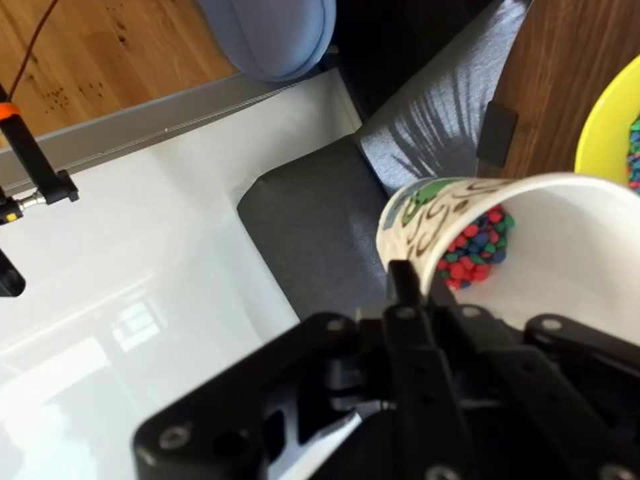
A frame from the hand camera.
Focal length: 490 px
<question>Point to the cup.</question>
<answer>(418,217)</answer>
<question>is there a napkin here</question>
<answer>No</answer>
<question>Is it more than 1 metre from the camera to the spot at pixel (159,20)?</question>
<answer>Yes</answer>
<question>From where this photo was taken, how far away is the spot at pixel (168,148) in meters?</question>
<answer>1.72</answer>
